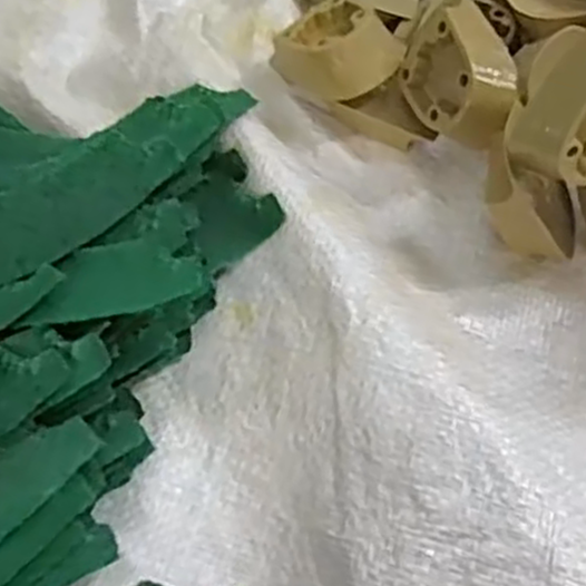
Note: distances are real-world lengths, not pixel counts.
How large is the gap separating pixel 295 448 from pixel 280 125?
0.142 m

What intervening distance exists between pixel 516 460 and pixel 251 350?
0.329 ft

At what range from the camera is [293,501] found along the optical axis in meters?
0.286

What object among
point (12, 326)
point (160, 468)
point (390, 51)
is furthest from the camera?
point (390, 51)

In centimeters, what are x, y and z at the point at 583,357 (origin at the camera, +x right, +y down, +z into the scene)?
(10.5, 2.3, 30.5)

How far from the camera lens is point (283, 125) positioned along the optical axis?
0.361m

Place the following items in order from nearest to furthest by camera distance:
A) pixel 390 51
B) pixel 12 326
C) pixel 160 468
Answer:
pixel 12 326, pixel 160 468, pixel 390 51

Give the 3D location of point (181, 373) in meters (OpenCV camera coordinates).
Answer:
(-0.041, 0.030, 0.319)

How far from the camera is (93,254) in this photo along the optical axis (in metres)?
0.284

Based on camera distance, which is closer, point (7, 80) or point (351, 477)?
point (351, 477)

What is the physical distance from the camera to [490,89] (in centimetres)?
30.3

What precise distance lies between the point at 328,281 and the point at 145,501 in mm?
97

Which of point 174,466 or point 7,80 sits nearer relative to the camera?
point 174,466

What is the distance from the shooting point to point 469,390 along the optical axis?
0.278 meters

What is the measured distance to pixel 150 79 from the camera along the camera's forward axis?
35.8cm

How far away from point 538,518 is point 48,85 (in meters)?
0.265

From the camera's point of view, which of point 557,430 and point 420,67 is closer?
point 557,430

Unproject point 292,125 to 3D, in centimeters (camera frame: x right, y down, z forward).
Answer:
(0.0, -7.1, 36.0)

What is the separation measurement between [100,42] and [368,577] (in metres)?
0.262

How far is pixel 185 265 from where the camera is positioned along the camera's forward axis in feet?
0.897

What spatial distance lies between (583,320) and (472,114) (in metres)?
0.087

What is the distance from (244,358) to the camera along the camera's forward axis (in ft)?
1.019

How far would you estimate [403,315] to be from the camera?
292 millimetres
